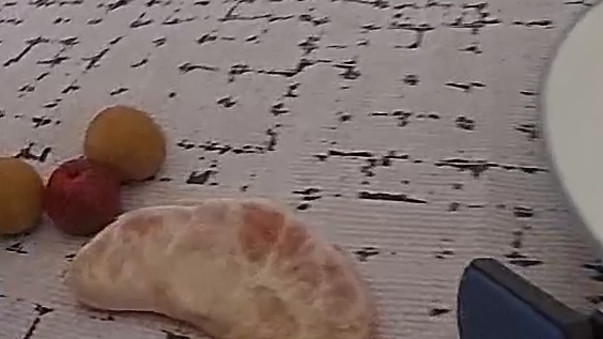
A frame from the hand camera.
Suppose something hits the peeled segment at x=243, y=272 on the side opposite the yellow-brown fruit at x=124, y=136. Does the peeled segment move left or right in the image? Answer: left
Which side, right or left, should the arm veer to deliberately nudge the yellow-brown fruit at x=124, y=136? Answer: left
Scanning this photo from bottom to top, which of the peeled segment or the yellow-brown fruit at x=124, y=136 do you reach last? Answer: the yellow-brown fruit
